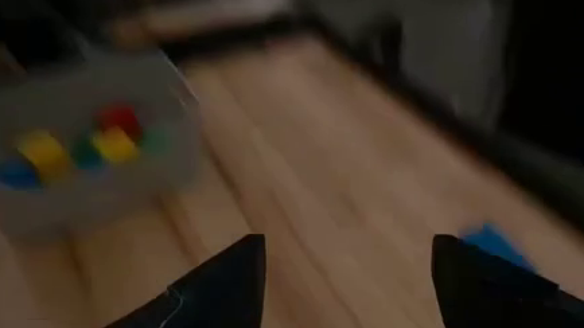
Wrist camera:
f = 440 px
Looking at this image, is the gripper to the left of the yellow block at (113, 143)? no
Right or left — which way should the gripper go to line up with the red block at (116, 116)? left
